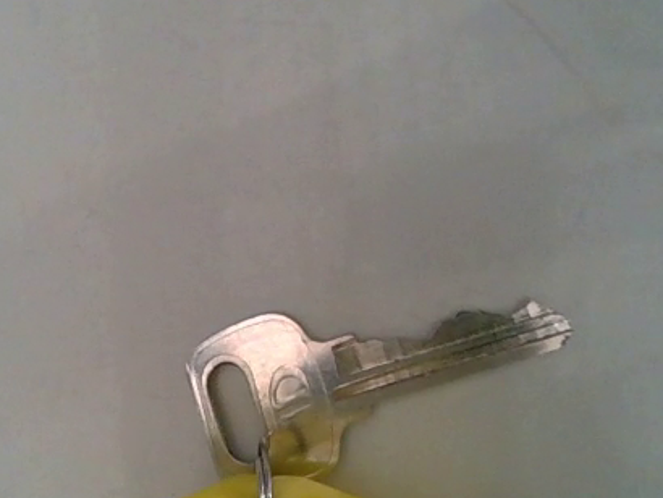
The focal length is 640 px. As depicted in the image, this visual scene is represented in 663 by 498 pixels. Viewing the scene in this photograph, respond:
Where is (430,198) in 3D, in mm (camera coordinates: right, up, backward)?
(13, 7, -89)

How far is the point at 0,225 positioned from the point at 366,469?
0.07 m

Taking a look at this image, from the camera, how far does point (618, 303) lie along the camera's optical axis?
0.09m

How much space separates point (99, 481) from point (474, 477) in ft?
0.19

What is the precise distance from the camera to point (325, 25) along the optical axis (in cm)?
9.0

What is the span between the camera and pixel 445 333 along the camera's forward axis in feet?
0.29

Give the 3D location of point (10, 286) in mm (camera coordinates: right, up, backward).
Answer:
(-53, -6, -99)

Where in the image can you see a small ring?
[262,472]

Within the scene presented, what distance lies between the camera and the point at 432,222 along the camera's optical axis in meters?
0.09

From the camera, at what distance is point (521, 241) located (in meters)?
0.09

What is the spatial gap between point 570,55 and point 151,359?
7.2 cm

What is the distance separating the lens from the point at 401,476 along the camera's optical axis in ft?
0.30

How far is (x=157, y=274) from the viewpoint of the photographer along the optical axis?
95mm

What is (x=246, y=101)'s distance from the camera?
9.2cm
